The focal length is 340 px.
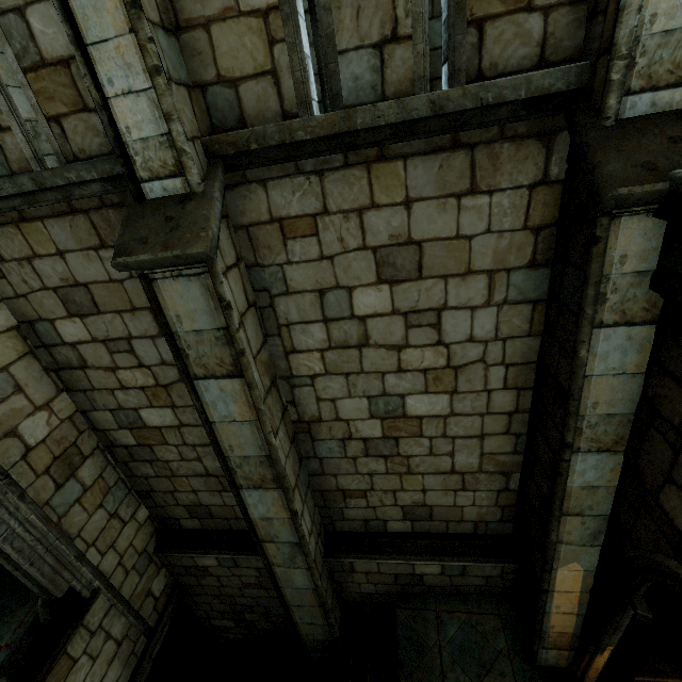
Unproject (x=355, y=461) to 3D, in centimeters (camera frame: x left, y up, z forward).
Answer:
(-21, -175, 494)

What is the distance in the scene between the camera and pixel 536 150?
2.81 metres

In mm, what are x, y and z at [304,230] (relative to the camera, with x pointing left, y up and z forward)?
(361, 1083, 3348)

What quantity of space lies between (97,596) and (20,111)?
6288mm

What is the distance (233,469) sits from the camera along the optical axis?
416 centimetres

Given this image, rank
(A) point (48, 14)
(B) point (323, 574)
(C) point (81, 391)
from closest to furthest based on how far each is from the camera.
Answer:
1. (A) point (48, 14)
2. (C) point (81, 391)
3. (B) point (323, 574)

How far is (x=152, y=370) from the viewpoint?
4473 mm

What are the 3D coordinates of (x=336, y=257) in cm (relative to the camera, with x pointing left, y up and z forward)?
(5, 85, 345)

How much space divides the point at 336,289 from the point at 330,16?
7.11 ft

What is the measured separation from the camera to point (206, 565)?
6.25 m

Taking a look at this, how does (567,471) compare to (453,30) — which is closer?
(453,30)

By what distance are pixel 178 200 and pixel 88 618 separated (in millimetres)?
6039

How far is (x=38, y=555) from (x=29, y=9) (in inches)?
234

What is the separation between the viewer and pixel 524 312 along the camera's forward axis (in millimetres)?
3521

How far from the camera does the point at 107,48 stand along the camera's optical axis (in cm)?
249

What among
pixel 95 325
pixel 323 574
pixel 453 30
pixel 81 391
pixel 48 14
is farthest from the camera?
pixel 323 574

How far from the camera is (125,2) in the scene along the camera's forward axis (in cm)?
232

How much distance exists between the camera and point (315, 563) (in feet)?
17.3

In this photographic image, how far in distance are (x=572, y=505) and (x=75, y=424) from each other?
6.46 metres

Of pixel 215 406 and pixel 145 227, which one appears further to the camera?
pixel 215 406

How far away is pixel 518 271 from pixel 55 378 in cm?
599

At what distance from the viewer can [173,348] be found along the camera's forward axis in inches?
132
